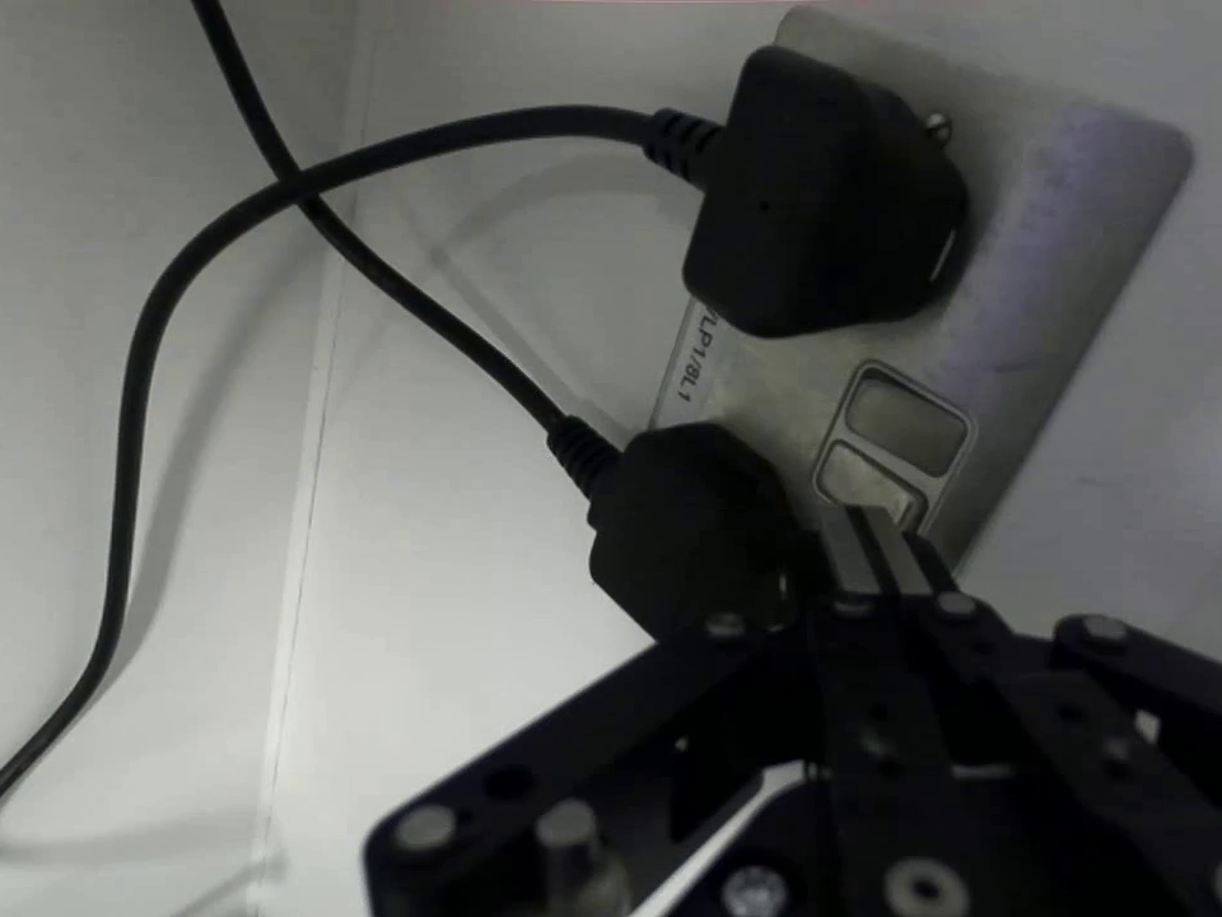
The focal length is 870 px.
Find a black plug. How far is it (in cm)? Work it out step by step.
Position in the image: (833, 208)
Edge pixels: (769, 48), (851, 323)
Size in the image = sqrt((851 - 769)**2 + (323 - 48)**2) = 287 px
True size ~ 5.2 cm
Distance from the camera = focal length * true size / size in the image = 870 * 5.2 / 287 = 15.8 cm
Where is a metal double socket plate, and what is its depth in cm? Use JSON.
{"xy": [890, 412], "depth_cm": 17.8}
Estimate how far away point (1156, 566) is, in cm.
14.9
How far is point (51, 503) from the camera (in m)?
0.295
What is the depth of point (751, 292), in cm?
16.5
